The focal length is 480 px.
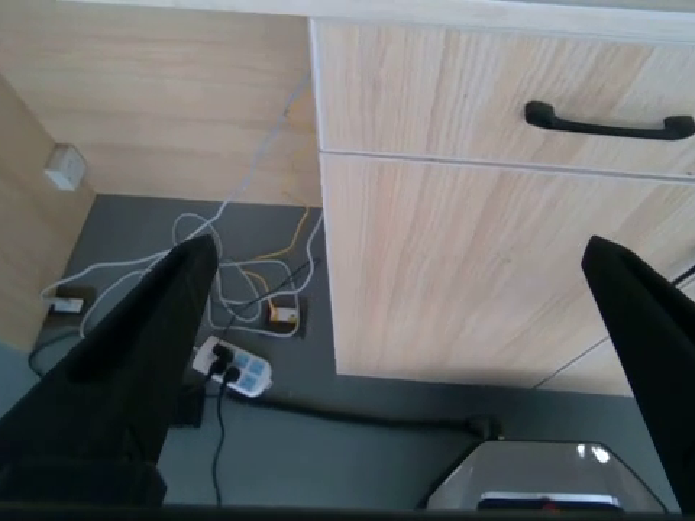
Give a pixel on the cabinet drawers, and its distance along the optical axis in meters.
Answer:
(514, 87), 0.341 meters

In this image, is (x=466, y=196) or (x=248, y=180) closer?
(x=466, y=196)

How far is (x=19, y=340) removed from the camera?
1.039m

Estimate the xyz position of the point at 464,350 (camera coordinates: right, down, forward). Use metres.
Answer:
(0.205, 0.159, 0.839)

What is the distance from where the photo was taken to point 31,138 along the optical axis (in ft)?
3.394

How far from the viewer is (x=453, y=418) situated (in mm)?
1023

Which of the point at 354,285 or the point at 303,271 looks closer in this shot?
the point at 354,285

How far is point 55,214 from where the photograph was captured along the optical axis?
111.4 centimetres

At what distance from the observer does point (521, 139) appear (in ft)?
1.267

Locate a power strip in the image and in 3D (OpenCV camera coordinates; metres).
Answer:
(242, 363), at (-0.225, 0.223, 1.051)

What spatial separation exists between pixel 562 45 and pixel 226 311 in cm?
93.5

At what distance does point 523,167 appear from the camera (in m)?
0.415

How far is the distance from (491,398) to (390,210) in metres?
0.714

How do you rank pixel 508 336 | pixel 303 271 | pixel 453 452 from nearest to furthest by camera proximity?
pixel 508 336
pixel 453 452
pixel 303 271

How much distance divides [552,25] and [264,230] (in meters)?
0.959

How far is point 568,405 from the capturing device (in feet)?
3.408

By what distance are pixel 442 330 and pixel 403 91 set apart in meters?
0.483

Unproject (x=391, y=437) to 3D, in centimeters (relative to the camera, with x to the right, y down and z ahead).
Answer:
(9.4, 37.3, 100.9)

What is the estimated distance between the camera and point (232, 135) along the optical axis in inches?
40.84
